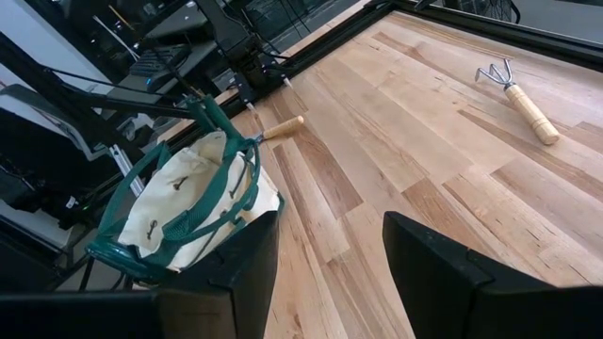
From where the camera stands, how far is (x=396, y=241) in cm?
9.3

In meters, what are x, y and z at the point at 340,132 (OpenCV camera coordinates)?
(0.057, -0.064, 0.521)

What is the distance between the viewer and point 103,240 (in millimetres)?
329

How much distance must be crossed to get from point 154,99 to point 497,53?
970 millimetres

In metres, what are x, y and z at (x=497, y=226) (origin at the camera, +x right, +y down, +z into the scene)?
(0.192, 0.057, 0.303)

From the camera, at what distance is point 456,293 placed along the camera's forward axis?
0.064 metres

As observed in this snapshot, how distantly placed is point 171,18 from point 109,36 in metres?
2.493

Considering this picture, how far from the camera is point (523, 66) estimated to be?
16.62 inches

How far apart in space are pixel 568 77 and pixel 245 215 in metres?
0.432

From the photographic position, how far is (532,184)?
1.027 ft

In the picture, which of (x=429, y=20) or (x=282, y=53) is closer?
(x=429, y=20)

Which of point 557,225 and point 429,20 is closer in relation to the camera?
point 557,225

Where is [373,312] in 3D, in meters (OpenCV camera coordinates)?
(0.067, 0.144, 0.306)

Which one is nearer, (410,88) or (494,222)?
(494,222)

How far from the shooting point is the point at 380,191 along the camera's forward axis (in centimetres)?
40.0

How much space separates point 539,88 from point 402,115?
174mm

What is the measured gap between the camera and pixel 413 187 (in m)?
0.380

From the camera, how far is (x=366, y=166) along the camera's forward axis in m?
0.442

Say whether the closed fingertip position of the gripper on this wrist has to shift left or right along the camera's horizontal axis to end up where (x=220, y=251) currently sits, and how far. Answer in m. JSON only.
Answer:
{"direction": "left", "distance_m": 0.031}

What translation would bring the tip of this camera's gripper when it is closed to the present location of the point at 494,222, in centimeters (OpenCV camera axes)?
(17.9, 3.5, 19.7)

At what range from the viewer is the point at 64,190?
0.804 meters

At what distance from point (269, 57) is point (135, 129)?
0.408 meters

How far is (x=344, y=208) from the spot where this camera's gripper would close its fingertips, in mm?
305

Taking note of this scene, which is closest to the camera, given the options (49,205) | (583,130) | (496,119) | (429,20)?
(583,130)

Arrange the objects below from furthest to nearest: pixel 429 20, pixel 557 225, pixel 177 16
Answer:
pixel 177 16 > pixel 429 20 > pixel 557 225

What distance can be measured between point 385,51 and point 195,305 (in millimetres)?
664

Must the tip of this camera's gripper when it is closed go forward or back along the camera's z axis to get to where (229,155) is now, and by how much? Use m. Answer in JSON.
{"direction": "forward", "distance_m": 0.231}
